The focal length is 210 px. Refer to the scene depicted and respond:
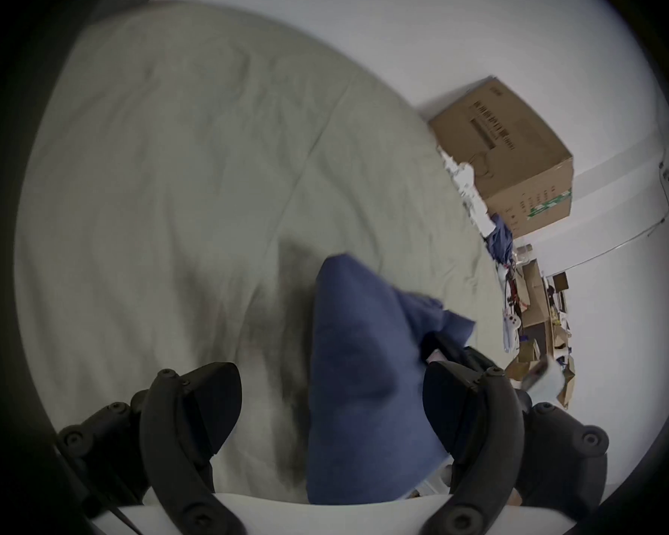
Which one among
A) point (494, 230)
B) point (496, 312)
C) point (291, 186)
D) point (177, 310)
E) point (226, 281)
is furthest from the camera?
point (494, 230)

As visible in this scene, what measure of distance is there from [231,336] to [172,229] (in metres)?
0.077

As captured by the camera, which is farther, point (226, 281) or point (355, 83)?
point (355, 83)

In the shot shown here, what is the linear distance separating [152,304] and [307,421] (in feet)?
0.400

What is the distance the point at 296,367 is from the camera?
131 mm

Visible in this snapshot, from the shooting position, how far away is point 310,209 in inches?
7.25

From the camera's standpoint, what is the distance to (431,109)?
0.847 meters

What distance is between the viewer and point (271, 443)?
10.0 centimetres

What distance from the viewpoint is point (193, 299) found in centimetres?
10.5

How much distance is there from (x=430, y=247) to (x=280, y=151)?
25.3 centimetres

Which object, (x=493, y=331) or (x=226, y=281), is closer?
(x=226, y=281)

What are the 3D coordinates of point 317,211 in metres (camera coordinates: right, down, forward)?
(-0.015, -0.051, 0.189)

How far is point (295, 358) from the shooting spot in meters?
0.132

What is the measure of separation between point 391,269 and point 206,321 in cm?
18.5

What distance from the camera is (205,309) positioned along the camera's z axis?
0.108 meters

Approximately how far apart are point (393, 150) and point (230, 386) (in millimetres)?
433

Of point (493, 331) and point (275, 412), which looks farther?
point (493, 331)

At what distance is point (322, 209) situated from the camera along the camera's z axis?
19.2 cm

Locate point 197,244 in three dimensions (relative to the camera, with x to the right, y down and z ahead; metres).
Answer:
(-0.086, -0.015, 0.117)

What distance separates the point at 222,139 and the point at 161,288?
0.136 metres

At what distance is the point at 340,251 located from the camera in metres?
0.190

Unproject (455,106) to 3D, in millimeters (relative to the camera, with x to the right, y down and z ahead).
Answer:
(622, -827, 768)

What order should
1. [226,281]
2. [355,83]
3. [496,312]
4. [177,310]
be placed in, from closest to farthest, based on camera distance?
[177,310] → [226,281] → [355,83] → [496,312]
